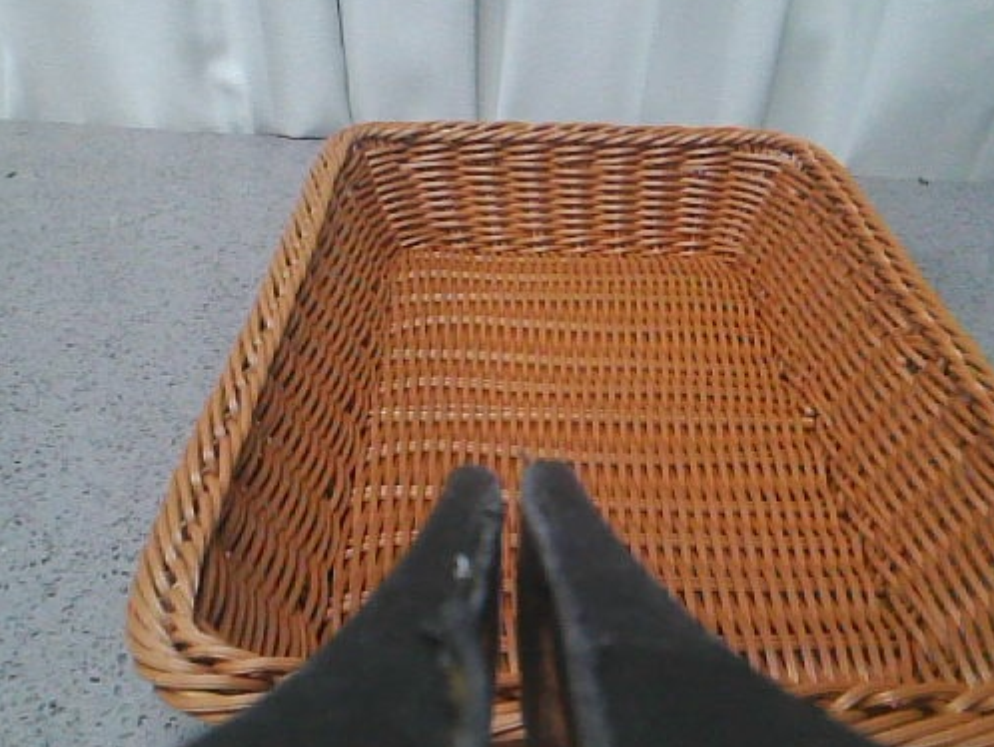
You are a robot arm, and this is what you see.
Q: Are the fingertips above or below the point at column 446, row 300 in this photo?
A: The fingertips appear below the point at column 446, row 300 in the photo.
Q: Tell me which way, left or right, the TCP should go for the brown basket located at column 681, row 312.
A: The brown basket? right.
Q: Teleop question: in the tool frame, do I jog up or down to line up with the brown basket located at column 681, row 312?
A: Go down.
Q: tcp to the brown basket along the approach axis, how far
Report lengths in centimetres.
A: Still 31.5 centimetres.
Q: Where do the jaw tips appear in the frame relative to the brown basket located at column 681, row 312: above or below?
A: In the frame, the jaw tips are below the brown basket located at column 681, row 312.
